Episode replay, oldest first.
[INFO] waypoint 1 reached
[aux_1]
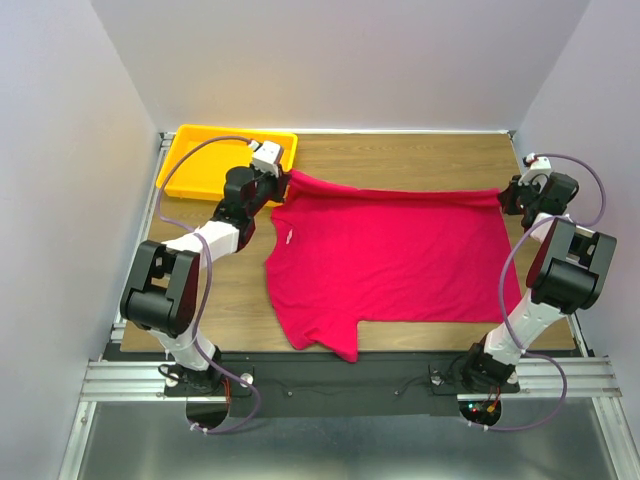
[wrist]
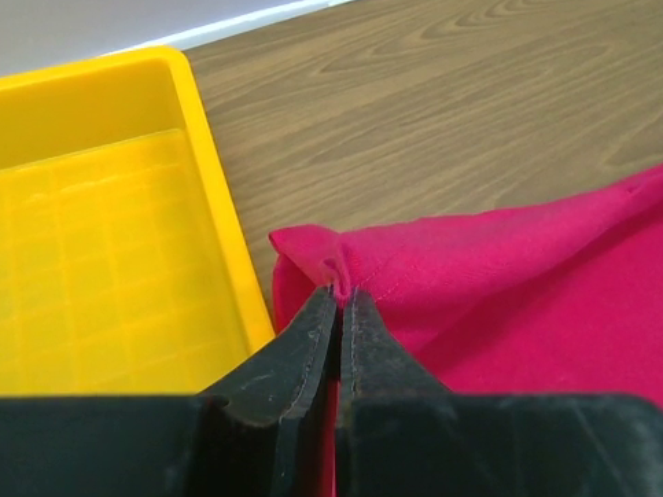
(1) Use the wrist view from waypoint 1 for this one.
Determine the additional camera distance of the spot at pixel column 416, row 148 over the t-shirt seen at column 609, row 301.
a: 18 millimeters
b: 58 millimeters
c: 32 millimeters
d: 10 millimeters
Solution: b
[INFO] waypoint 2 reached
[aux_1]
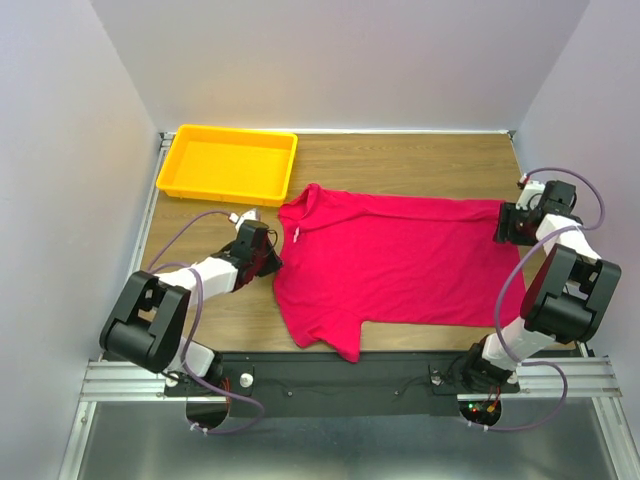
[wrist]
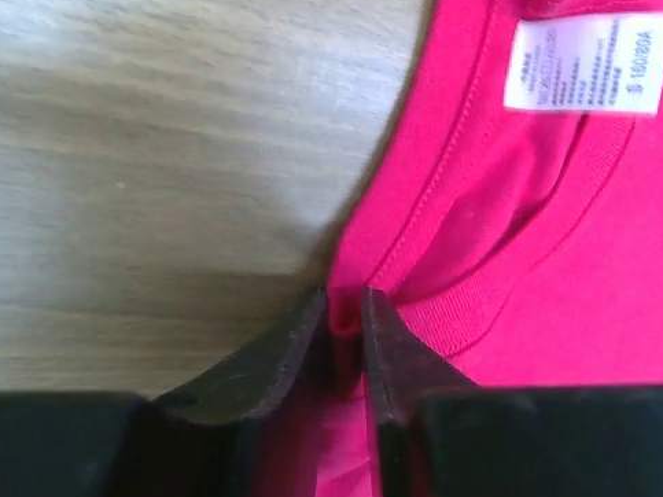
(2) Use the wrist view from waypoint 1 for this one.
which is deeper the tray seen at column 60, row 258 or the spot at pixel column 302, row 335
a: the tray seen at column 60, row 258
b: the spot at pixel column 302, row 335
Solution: a
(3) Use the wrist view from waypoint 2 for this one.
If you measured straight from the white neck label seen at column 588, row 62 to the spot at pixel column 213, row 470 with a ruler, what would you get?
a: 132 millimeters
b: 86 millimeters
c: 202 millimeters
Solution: a
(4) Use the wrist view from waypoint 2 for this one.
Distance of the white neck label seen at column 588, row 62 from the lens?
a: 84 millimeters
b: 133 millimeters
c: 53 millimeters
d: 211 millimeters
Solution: b
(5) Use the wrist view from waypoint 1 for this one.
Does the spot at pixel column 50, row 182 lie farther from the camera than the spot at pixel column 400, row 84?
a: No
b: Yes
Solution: a
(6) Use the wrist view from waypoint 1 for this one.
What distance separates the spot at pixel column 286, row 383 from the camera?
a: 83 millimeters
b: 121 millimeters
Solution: a
